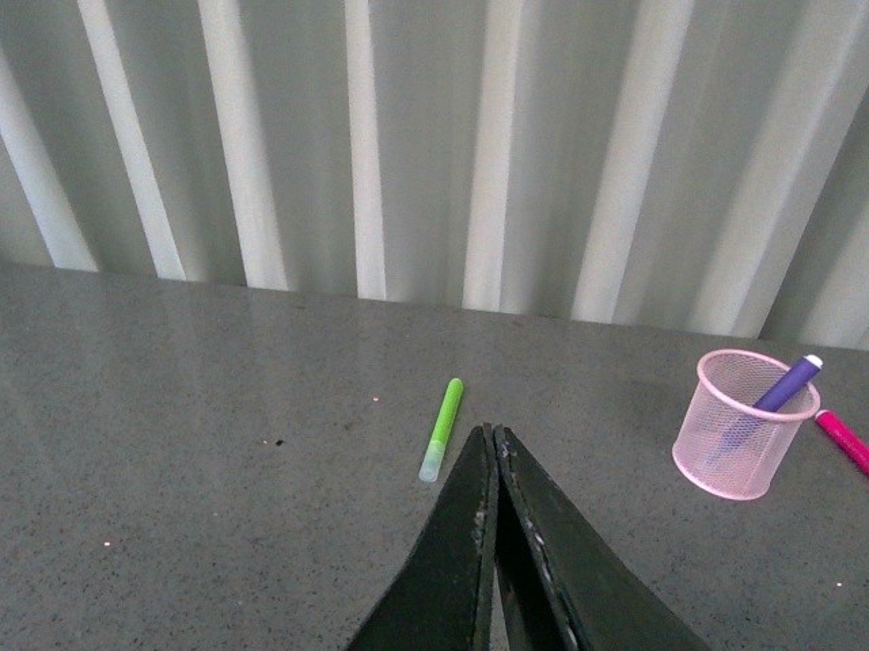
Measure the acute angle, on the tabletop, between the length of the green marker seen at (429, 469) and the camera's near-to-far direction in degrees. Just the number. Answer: 12
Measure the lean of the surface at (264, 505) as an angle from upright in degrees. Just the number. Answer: 90
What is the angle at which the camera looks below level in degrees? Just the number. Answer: 30
